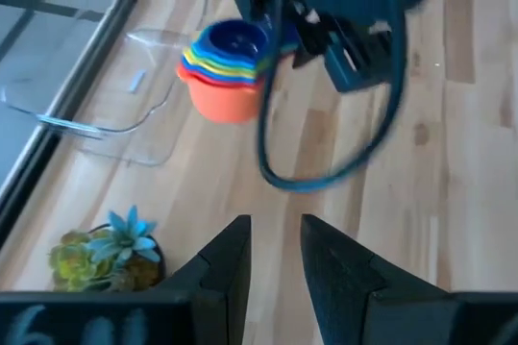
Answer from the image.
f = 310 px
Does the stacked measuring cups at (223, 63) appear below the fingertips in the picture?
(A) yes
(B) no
(B)
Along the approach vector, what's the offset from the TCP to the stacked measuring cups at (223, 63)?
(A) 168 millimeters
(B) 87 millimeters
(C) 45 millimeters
(A)
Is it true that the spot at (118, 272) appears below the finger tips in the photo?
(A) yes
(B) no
(A)
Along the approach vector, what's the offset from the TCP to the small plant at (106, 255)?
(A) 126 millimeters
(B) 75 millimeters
(A)
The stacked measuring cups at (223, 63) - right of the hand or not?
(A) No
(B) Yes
(A)
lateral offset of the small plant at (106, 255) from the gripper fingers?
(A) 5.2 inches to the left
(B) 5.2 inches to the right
(A)
